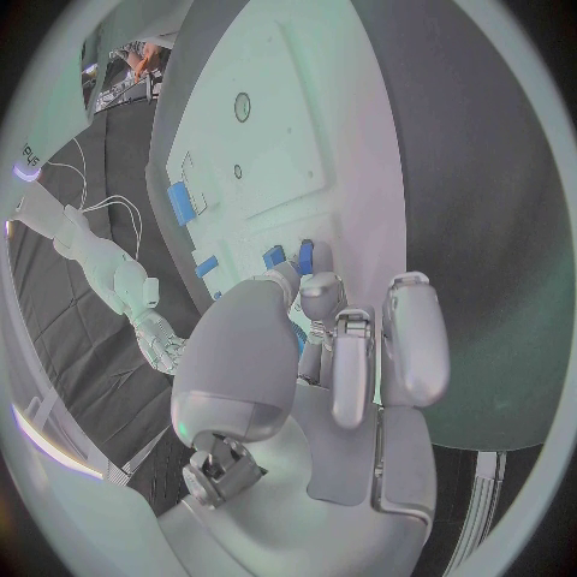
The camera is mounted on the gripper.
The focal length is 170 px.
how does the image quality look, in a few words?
fisheye distortion, slightly washed out
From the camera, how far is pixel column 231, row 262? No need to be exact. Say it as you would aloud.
Twenty-five centimetres
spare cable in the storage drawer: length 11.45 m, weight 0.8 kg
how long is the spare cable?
the spare cable is 11.45 m long.
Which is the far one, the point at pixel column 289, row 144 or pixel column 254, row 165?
Pixel column 254, row 165
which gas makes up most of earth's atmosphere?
nitrogen
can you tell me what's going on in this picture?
a fisheye view shows a grey robotic hand up close near a pale panel with several blue pieces on it, with a white robot arm off to the left.
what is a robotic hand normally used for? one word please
grasping
